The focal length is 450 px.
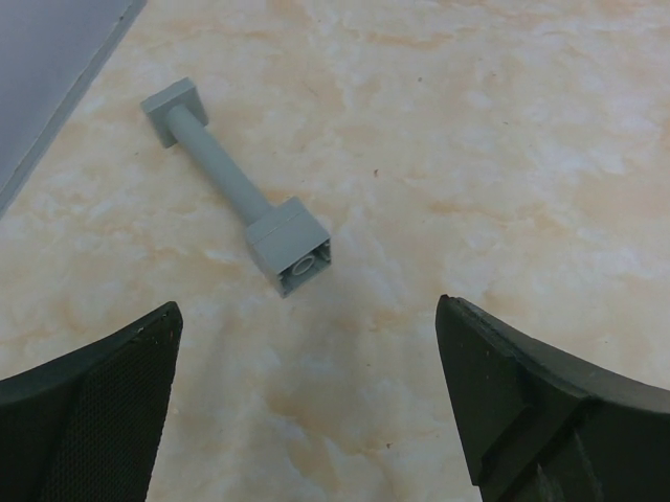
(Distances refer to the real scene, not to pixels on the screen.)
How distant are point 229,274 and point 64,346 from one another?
8.9 centimetres

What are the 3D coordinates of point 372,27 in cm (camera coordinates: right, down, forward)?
(2.6, -15.7, 31.7)

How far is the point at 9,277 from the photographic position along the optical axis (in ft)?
0.772

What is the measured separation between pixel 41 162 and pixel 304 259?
0.606 feet

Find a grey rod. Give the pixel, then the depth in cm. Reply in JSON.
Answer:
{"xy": [236, 188], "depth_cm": 22.9}

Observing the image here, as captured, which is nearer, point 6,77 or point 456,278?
point 456,278

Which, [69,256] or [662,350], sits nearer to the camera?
[662,350]

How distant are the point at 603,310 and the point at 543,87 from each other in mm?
147

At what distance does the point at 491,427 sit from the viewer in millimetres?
117

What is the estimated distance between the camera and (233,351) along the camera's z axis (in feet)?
0.712

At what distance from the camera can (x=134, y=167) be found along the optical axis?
0.872ft

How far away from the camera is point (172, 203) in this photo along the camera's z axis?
25.4 cm

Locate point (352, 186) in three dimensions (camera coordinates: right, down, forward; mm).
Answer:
(9, -36, 258)

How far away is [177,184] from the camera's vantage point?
260mm

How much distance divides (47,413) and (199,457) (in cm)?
13.9

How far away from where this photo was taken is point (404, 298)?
22.8 cm

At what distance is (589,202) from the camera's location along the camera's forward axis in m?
0.252

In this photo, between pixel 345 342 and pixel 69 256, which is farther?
pixel 69 256
